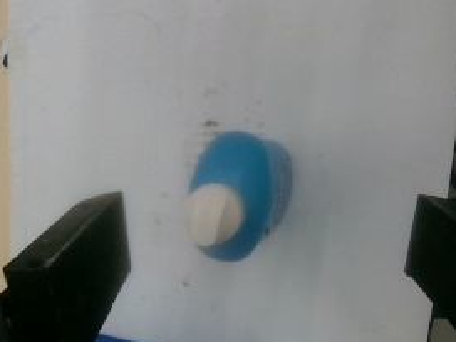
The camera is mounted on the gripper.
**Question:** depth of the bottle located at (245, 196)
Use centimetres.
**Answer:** 21.4

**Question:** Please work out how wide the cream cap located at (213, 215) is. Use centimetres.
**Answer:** 3.1

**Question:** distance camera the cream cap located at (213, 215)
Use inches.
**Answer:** 7.6

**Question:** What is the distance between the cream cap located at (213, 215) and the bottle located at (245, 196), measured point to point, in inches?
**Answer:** 1.1

